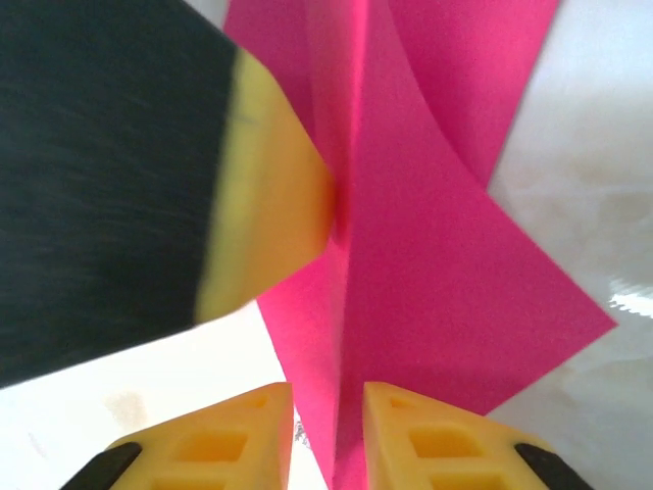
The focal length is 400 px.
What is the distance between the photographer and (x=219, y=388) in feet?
0.439

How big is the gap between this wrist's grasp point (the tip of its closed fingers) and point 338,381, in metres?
0.015

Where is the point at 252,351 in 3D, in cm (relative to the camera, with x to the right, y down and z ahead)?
(-2.4, 3.3, 12.8)

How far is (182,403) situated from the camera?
14.1 cm

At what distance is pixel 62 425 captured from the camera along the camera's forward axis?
0.171m

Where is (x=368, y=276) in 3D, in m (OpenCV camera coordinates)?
(0.010, 0.007, 0.098)

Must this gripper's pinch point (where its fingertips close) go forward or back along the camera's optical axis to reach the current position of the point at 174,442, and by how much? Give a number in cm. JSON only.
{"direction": "back", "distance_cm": 2.9}

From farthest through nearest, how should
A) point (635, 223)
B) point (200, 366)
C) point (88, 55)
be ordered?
point (200, 366) → point (635, 223) → point (88, 55)

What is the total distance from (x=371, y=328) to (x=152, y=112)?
76 mm

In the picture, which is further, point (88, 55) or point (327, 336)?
point (327, 336)

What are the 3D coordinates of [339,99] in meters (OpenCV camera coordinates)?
(0.003, -0.039, 0.104)

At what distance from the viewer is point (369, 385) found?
0.283ft

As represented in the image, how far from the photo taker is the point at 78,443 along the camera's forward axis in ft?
0.547

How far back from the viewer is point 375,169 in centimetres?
9.5

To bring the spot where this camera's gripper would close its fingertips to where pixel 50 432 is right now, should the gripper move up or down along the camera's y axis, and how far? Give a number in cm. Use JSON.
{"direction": "down", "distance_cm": 4.5}

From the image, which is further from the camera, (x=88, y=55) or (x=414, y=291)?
(x=414, y=291)

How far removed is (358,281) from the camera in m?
0.099

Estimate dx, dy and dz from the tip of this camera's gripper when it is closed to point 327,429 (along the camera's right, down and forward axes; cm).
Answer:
(-0.1, 1.6, 2.1)

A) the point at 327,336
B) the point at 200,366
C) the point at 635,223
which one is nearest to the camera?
the point at 635,223

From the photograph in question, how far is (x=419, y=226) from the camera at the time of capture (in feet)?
0.313

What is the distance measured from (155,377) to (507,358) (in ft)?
0.392

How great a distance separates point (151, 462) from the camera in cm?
5.8

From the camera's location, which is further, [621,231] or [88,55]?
[621,231]

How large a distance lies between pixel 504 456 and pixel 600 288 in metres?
0.048

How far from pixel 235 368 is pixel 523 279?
90 mm

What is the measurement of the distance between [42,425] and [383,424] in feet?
0.593
